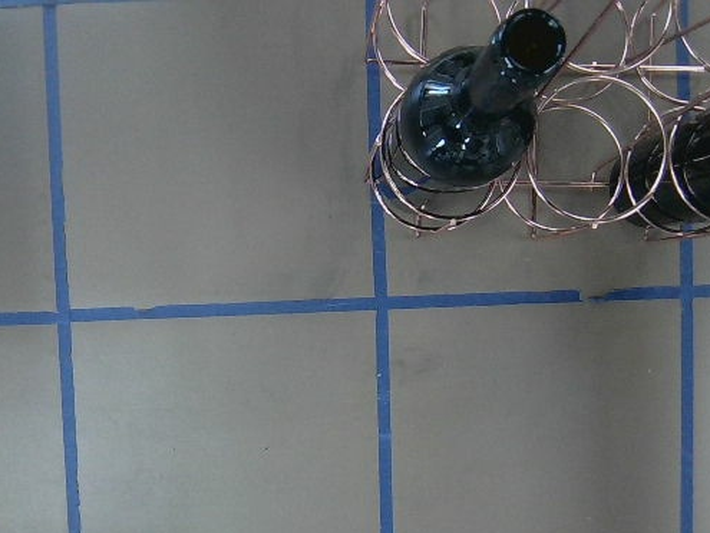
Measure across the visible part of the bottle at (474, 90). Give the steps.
Actual size ≈ 6.2 cm
Endpoints: (422, 69), (535, 115)
Apparent size = √((535 - 422)² + (115 - 69)²) = 122 px
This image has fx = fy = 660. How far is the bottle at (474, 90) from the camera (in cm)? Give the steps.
Depth = focal length · actual size / apparent size = 660 · 6.2 / 122 = 33.5 cm
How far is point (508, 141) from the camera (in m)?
0.335
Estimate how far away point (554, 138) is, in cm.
50.4
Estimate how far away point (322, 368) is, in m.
0.513
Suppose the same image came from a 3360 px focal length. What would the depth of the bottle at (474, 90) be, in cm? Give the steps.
Depth = focal length · actual size / apparent size = 3360 · 6.2 / 122 = 170.8 cm
